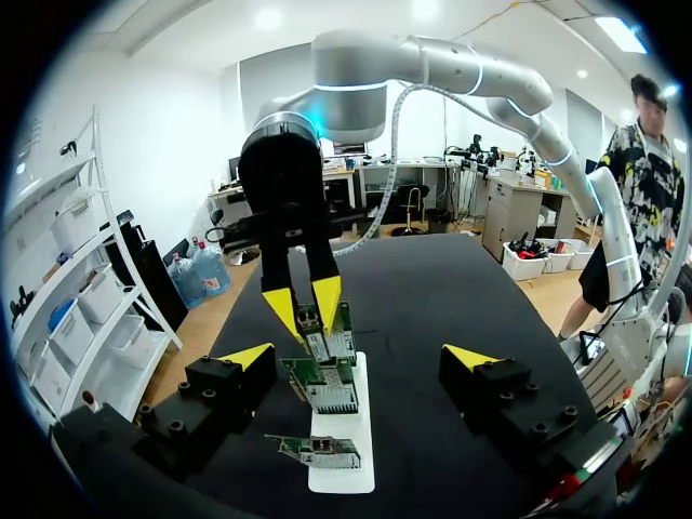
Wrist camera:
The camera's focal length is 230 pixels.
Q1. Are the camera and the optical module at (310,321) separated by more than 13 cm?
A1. Yes.

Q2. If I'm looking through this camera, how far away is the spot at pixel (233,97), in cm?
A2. 221.3 cm.

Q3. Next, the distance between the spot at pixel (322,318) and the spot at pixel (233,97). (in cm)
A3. 357.7 cm.

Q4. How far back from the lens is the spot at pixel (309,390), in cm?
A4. 21.4 cm.

